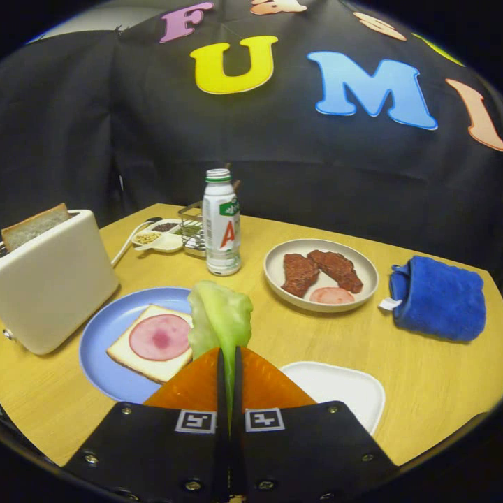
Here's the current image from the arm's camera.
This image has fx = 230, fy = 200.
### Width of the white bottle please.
59 millimeters

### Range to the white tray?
184 millimeters

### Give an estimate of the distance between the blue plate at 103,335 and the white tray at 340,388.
310 millimeters

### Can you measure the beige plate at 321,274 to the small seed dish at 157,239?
369 millimeters

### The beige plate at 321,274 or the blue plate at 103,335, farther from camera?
The beige plate

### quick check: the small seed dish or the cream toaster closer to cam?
The cream toaster

